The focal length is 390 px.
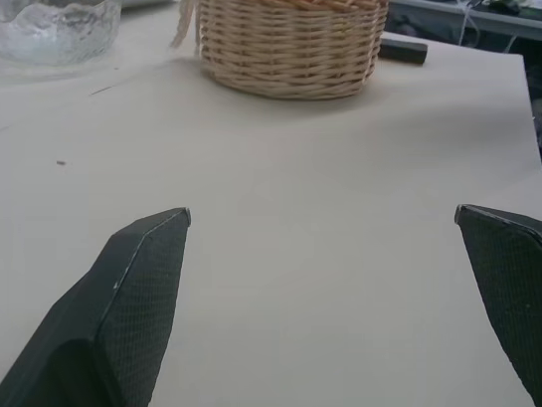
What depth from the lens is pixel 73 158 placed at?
262 millimetres

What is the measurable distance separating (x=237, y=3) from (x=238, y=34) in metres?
0.026

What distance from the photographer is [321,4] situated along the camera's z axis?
1.080 feet

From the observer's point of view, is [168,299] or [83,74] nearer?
[168,299]

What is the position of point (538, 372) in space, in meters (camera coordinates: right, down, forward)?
(0.049, 0.031, 0.071)

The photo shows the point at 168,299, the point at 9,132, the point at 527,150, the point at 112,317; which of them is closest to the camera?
the point at 112,317

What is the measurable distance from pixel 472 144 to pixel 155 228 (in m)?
0.344

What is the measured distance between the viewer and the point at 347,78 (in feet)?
1.252

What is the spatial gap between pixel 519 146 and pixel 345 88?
0.173 metres

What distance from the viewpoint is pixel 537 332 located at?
7.0cm

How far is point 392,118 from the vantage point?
378 mm

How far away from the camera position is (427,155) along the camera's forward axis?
32.5 cm

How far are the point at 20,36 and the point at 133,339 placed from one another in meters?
0.436

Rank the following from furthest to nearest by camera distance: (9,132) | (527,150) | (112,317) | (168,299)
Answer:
(527,150) → (9,132) → (168,299) → (112,317)

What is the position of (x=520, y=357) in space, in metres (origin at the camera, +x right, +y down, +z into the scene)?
(0.049, 0.030, 0.076)

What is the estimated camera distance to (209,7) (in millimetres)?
367

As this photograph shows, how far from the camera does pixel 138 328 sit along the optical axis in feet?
0.229

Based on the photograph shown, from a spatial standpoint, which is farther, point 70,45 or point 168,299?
point 70,45

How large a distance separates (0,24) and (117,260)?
43.8 centimetres

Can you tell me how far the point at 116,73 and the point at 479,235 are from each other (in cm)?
38.3

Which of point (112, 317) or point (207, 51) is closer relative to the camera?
point (112, 317)

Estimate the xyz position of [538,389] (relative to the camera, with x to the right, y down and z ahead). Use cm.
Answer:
(4.9, 3.4, 7.1)

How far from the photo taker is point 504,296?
8.1 centimetres
